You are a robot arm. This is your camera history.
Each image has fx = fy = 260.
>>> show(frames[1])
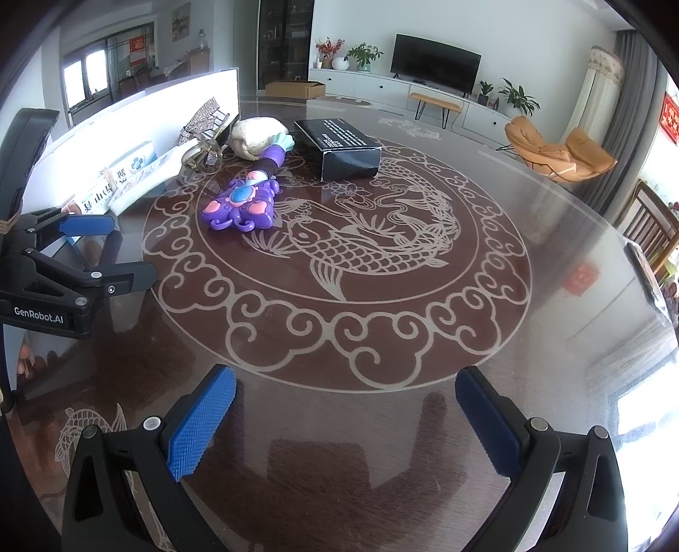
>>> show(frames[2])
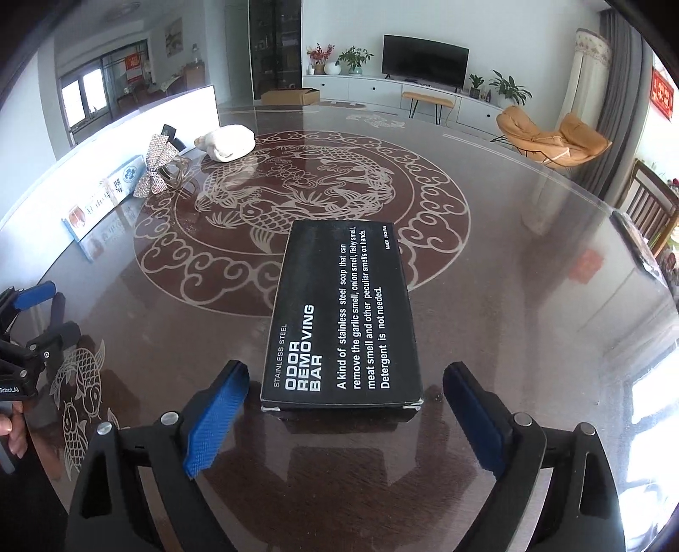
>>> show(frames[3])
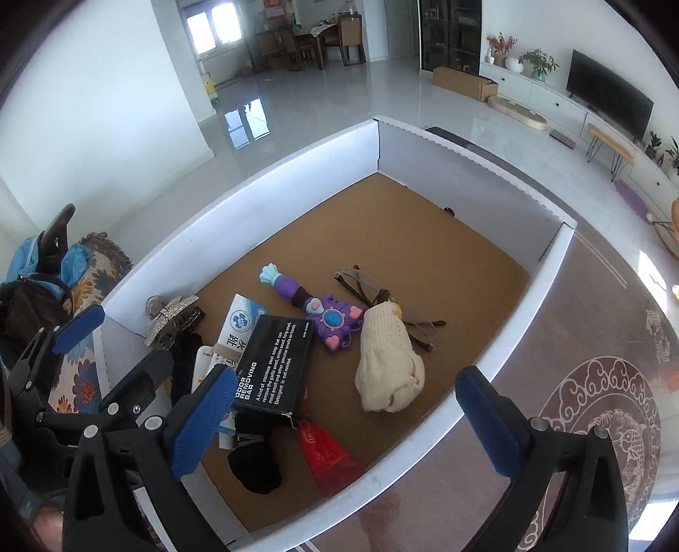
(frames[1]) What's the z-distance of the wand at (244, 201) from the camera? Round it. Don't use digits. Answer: Sixteen centimetres
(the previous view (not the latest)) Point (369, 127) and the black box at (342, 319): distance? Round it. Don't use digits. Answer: Thirty-nine centimetres
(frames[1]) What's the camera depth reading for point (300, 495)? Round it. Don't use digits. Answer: Eight centimetres
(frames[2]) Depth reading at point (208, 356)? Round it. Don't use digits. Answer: Thirteen centimetres
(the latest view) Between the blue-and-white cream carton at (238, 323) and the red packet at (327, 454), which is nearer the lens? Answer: The red packet
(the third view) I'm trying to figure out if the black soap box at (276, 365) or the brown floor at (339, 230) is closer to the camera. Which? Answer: The black soap box
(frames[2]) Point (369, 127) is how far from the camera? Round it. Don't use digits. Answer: Thirty-seven centimetres
